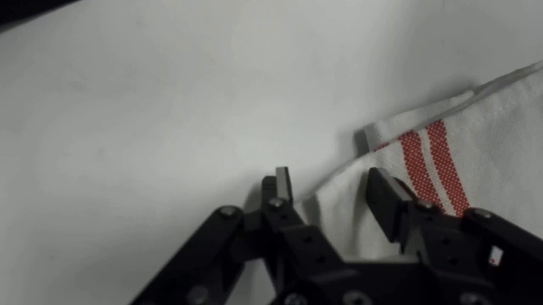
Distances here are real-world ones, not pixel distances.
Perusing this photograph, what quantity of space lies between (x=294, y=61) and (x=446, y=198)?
0.358 ft

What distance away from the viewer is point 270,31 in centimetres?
18.0

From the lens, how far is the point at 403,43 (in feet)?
0.645

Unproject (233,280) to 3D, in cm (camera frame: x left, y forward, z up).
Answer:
(1.5, 11.6, -4.7)

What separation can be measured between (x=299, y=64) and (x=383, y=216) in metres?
0.096

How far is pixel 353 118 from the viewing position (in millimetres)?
183

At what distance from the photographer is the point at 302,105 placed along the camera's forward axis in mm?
178

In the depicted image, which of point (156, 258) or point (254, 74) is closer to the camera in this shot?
point (156, 258)

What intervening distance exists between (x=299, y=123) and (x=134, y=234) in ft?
0.338

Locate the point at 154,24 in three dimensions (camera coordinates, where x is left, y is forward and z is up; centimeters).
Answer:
(6.5, 16.8, 7.0)

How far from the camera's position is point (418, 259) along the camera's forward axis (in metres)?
0.101

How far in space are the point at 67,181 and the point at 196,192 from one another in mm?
61

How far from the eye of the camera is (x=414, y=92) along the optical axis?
0.193 metres

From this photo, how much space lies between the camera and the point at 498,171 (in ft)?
0.519

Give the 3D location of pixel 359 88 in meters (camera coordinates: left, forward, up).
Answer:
(-0.051, 0.186, 0.039)

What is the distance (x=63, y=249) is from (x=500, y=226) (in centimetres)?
18.5

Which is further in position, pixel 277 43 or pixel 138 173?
pixel 277 43

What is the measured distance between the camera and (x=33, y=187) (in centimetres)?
14.8

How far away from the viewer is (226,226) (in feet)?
0.359

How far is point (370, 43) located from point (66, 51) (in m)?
0.169

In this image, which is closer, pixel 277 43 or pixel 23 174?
pixel 23 174
